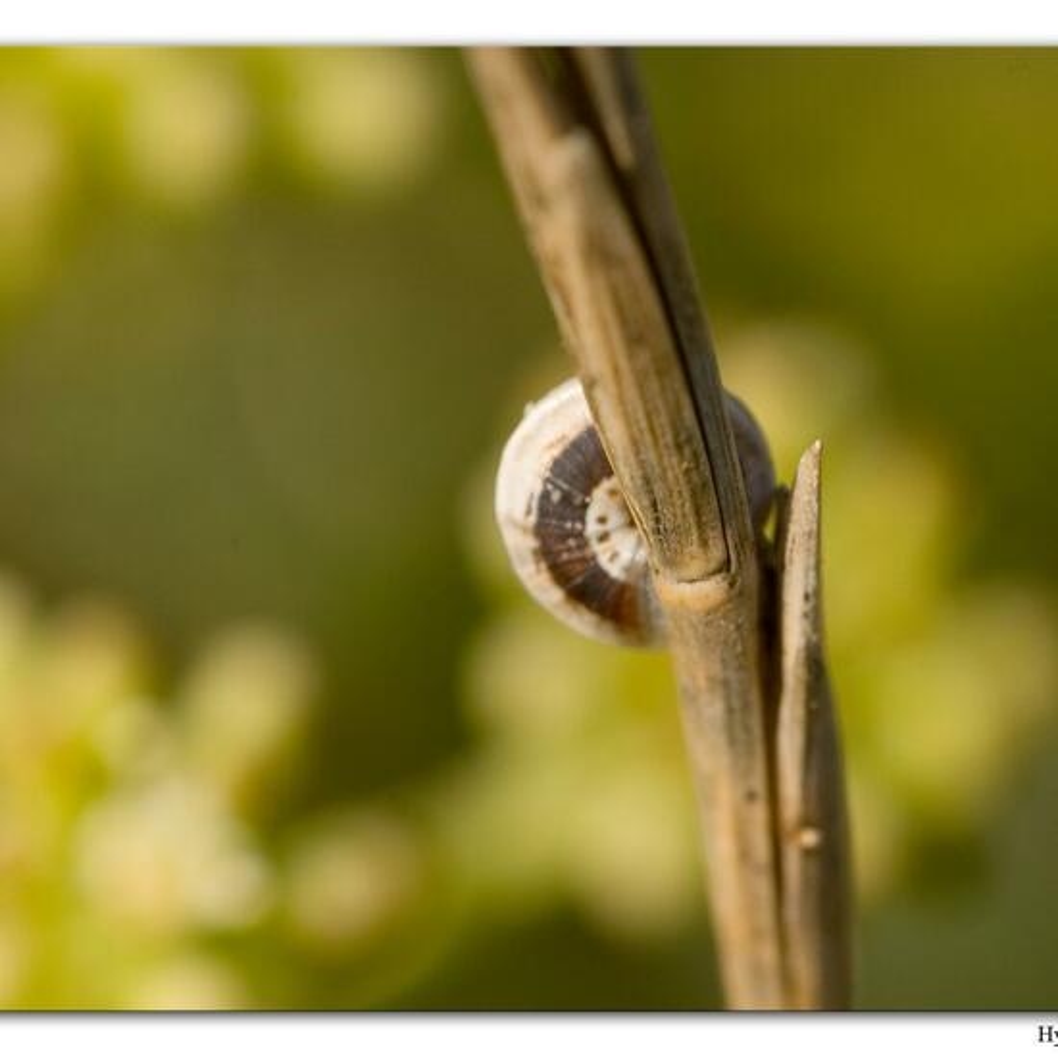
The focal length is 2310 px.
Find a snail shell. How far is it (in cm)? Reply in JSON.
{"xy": [593, 518], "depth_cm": 10.5}
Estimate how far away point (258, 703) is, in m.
0.138
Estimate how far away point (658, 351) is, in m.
0.084
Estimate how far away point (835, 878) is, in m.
0.107
